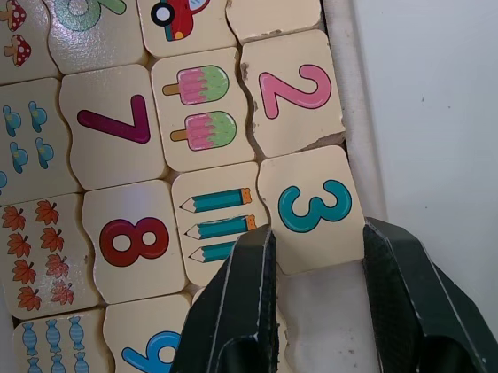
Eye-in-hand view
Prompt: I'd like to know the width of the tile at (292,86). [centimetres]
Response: 2.6 cm

